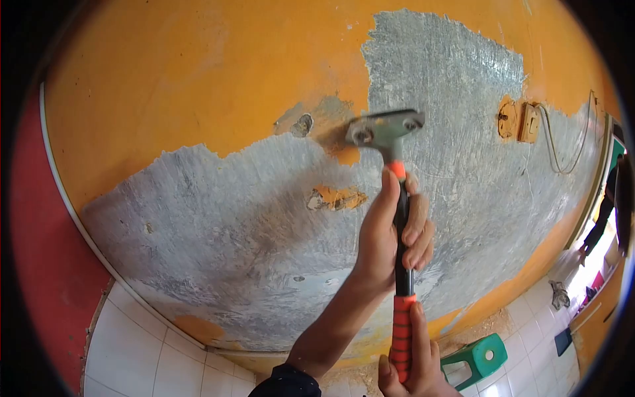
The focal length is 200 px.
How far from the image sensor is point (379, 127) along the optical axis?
0.686 feet

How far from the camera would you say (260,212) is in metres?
0.287

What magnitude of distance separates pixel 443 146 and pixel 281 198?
0.813 feet

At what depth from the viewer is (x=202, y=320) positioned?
0.508m

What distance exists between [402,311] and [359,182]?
0.174 metres

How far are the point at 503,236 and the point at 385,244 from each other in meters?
0.544

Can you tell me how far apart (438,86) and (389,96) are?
7.5 centimetres

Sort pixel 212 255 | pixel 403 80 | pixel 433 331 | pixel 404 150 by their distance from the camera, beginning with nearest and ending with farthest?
pixel 403 80
pixel 404 150
pixel 212 255
pixel 433 331

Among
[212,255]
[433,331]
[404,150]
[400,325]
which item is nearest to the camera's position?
[400,325]

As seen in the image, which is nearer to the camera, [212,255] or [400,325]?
[400,325]

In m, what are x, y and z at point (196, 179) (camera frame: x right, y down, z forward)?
(-0.175, -0.036, 0.245)

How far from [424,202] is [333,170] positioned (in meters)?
0.124

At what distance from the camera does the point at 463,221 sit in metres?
0.351

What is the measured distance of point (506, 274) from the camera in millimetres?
617

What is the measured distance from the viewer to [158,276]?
364 mm

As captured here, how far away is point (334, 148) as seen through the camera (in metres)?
0.243

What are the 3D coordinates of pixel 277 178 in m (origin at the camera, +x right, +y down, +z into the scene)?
(-0.056, -0.034, 0.259)

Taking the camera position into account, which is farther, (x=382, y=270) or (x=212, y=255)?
(x=212, y=255)

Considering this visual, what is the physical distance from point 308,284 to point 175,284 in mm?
341

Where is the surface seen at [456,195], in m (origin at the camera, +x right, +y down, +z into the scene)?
(0.244, -0.016, 0.308)

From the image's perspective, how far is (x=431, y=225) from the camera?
0.601ft

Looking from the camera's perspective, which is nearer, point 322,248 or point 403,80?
point 403,80

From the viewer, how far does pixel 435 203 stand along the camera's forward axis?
0.311m
